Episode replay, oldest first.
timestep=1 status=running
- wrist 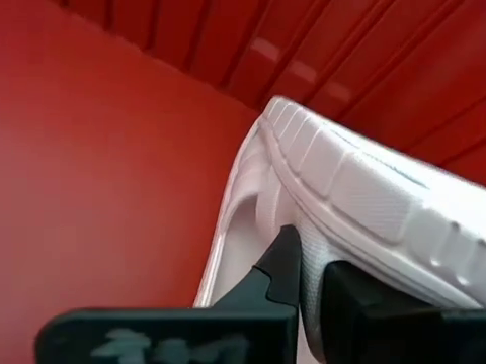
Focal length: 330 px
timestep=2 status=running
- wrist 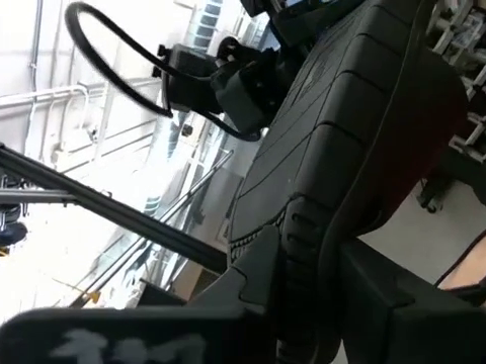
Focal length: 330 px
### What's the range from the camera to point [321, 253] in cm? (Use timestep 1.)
8.4 centimetres

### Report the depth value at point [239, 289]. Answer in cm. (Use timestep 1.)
6.5 centimetres

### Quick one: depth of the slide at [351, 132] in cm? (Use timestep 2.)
9.0 centimetres

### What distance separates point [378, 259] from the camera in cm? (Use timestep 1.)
7.1 centimetres

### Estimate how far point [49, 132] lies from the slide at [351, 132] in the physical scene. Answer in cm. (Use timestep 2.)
317.7 centimetres

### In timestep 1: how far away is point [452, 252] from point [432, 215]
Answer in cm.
0.8 centimetres

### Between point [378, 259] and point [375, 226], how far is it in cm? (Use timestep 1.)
0.8 centimetres

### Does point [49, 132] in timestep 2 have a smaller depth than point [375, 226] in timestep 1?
no

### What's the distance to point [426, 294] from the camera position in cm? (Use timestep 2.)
5.9 centimetres

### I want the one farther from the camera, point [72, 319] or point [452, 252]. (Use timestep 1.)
point [452, 252]

